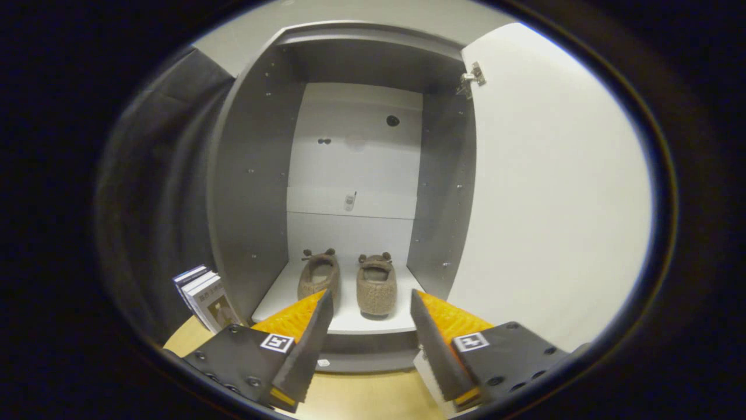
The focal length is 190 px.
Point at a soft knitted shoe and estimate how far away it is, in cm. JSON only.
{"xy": [376, 275], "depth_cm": 38.1}
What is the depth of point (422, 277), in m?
0.430
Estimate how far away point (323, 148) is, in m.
0.461
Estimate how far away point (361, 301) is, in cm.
29.1
